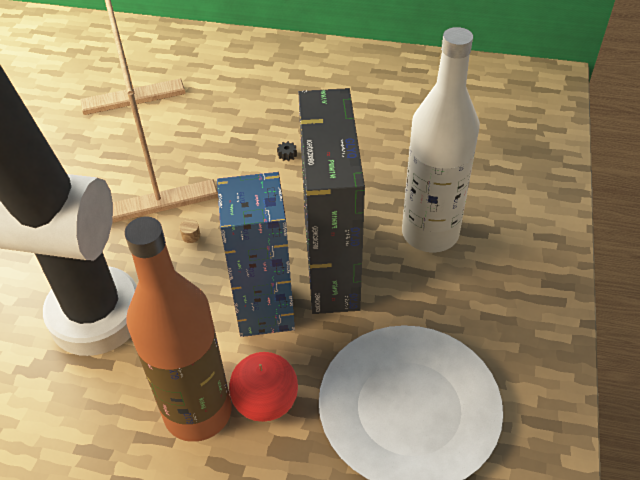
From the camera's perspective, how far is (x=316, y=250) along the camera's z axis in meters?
0.816

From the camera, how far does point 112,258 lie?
971 millimetres

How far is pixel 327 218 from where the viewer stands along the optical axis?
778 mm

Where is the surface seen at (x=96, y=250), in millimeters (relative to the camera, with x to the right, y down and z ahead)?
(-231, 11, 774)

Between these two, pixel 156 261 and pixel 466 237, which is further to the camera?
pixel 466 237

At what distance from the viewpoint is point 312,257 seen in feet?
2.707

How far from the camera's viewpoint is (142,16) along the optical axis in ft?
4.373

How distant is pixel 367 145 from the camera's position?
110.2 cm

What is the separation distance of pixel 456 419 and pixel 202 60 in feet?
2.432

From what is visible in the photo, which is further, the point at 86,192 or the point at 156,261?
the point at 86,192

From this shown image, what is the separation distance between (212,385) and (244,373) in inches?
1.91

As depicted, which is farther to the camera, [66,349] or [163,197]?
[163,197]

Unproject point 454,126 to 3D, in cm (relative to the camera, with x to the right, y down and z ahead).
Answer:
(14.7, -12.4, 81.7)

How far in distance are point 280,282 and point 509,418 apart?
29.0cm

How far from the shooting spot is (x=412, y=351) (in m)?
0.861

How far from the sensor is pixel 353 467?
765 mm

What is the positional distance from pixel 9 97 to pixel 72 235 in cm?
16.3

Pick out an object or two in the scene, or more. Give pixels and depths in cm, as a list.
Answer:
- bottle (441,152): 83.6 cm
- box (257,252): 77.5 cm
